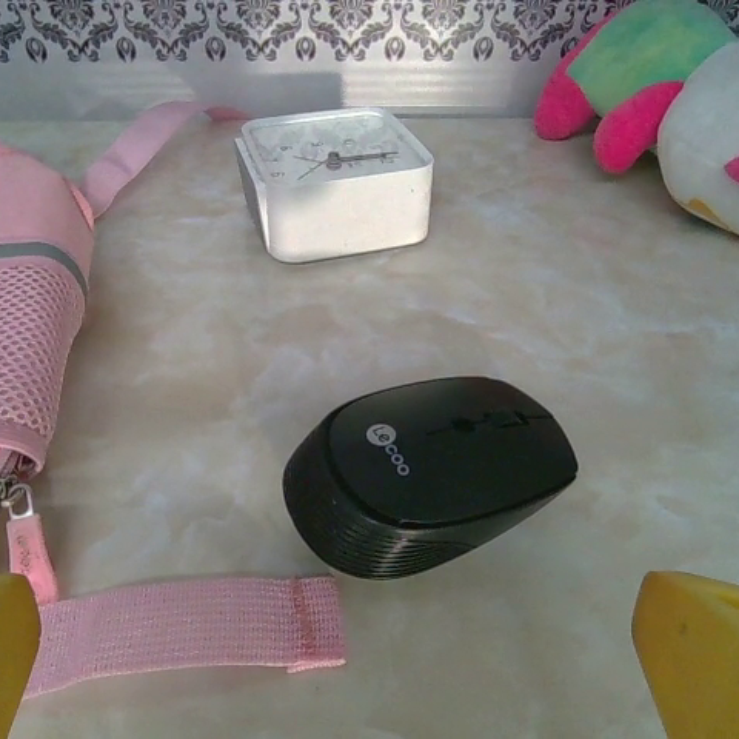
Question: In three-dimensional space, how far apart are the clock @ (x=334, y=185) and the plush toy @ (x=704, y=100)? In inches, please.
Answer: about 7.4 inches

Question: Is the width of the black mouse @ (x=430, y=470) above 1 inch? Write 1 for yes and 0 for no.
Answer: 1

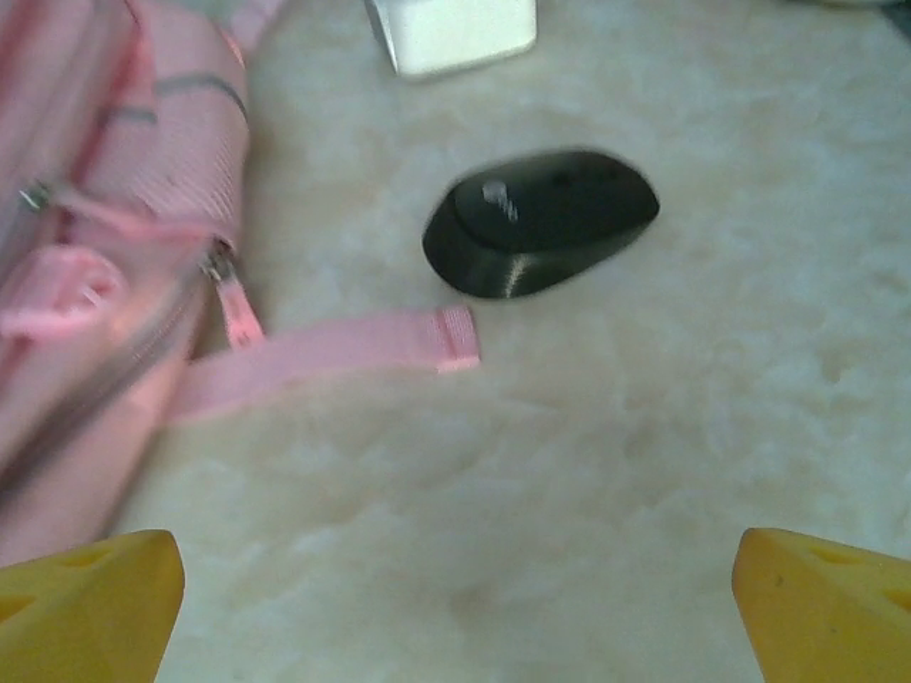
Question: In three-dimensional space, how far apart are the white box @ (x=457, y=33) and the black mouse @ (x=550, y=222)? In inches, please.
Answer: about 6.2 inches

